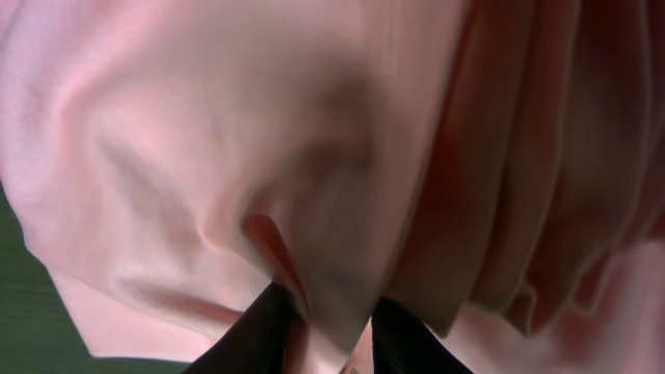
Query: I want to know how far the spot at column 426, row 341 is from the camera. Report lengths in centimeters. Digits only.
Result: 6
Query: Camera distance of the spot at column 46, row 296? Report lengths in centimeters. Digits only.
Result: 17
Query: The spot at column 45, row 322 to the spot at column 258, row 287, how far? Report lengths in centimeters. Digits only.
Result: 14
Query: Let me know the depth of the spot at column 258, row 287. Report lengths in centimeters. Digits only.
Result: 12
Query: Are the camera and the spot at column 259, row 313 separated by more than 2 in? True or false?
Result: True.
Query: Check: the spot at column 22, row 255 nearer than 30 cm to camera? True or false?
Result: True.
